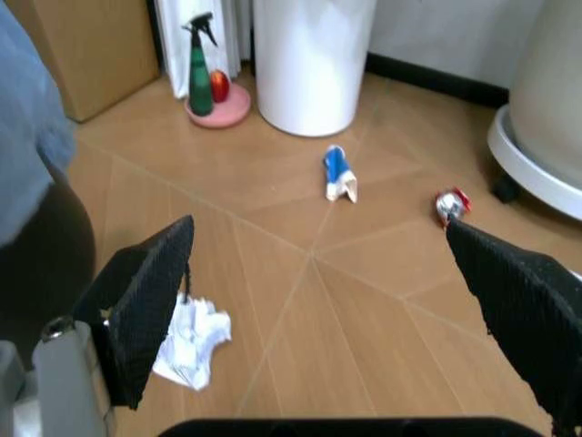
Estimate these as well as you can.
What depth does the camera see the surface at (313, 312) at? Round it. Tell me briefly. Around 57 cm.
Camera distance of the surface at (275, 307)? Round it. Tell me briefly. The depth is 57 cm.
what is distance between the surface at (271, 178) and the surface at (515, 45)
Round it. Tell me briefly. It's about 92 cm.
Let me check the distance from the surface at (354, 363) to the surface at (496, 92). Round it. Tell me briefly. Roughly 101 cm.
